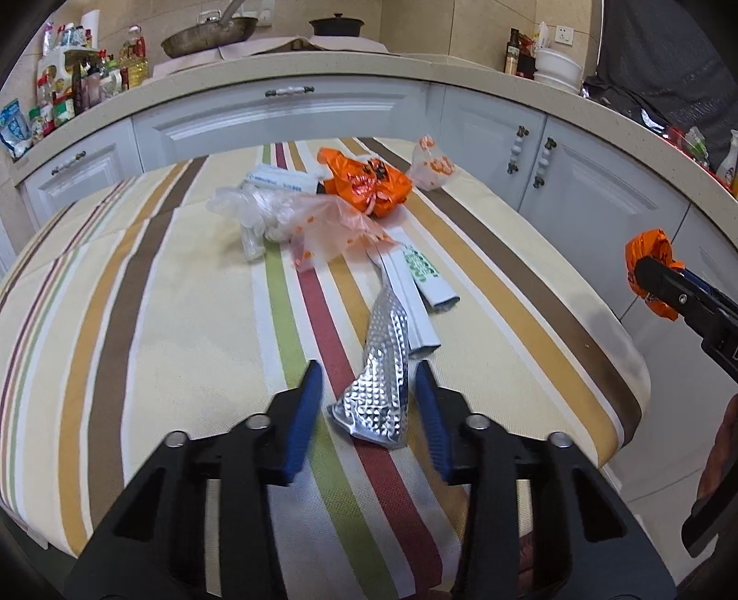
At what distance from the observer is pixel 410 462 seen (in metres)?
0.10

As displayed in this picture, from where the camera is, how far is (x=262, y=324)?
147 mm

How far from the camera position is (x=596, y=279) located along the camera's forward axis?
44.1 centimetres

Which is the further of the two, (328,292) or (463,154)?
(463,154)

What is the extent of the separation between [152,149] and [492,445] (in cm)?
77.1

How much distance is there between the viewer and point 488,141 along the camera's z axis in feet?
1.89

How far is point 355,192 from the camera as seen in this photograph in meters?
0.19

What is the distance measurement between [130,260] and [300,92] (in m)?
0.57

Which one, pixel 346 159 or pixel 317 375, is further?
pixel 346 159

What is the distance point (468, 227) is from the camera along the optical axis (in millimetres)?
234

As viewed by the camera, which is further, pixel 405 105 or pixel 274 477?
pixel 405 105

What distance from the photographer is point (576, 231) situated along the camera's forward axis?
456mm

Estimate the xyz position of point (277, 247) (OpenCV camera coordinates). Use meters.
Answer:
(-0.067, -0.037, 0.196)

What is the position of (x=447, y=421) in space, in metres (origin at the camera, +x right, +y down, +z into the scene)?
(0.024, 0.039, 0.081)

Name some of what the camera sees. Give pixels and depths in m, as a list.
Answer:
- crinkled silver foil wrapper (378, 369): 0.117 m
- striped tablecloth (162, 300): 0.151 m

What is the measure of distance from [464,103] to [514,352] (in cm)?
71.7

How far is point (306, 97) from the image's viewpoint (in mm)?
555

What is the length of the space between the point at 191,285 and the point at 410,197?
0.21 metres
